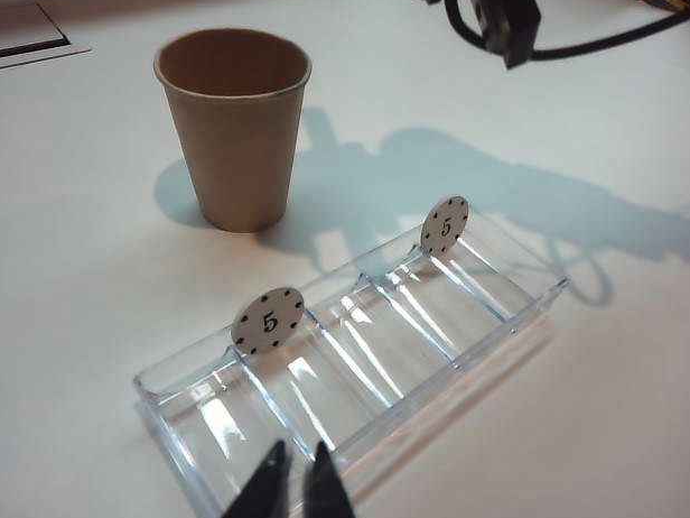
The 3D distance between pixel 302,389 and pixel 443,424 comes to 6.5 cm.
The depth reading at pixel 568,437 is 23.2 cm.
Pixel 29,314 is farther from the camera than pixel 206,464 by 4.0 cm.
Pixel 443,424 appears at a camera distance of 23.0 cm.
